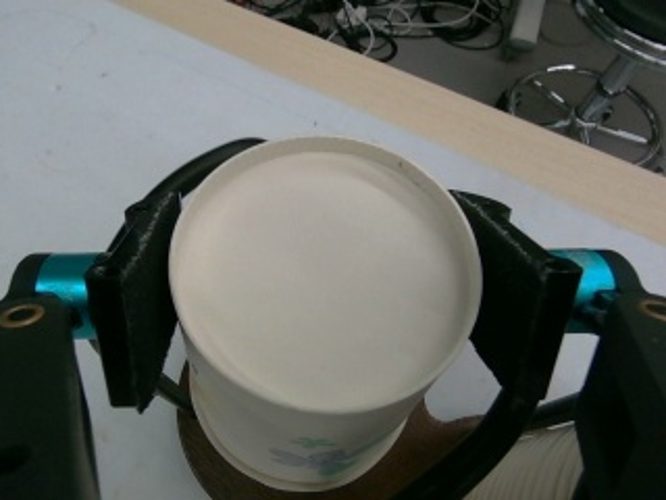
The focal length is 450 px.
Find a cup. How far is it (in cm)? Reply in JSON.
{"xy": [327, 271], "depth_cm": 8.4}
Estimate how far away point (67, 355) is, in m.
0.060
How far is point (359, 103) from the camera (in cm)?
30.8
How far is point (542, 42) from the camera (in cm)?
134.7
